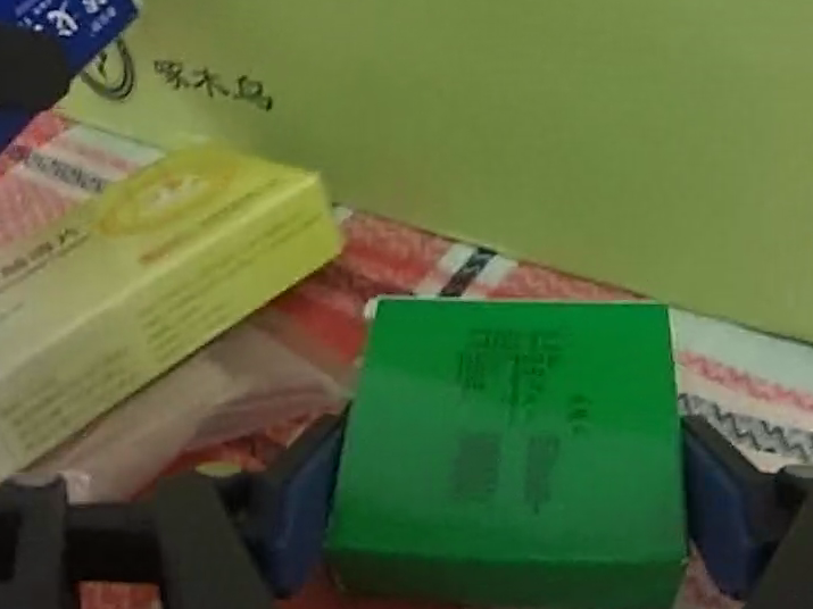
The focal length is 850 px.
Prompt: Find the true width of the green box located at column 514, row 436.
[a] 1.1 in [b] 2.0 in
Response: b

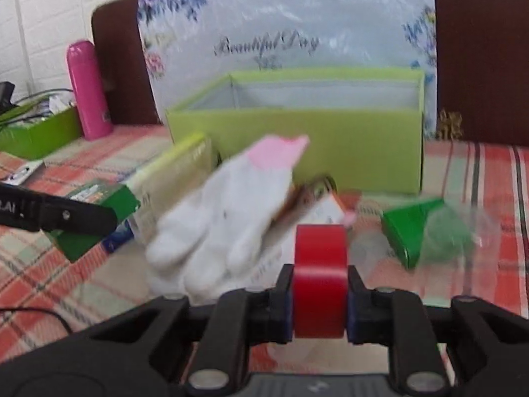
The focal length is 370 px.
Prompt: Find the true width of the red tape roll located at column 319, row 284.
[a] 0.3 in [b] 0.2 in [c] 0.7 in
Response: c

